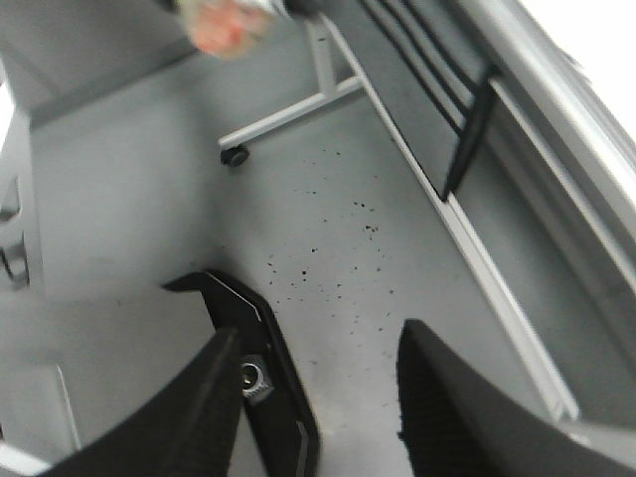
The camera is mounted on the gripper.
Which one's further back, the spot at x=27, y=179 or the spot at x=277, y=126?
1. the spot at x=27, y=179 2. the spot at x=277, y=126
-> 2
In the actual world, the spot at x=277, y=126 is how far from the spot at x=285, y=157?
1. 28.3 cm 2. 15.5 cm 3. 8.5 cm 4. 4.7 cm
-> 3
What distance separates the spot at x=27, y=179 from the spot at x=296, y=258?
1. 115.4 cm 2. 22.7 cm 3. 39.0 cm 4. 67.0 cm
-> 4
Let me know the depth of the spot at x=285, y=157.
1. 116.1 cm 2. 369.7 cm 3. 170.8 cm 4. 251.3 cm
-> 1
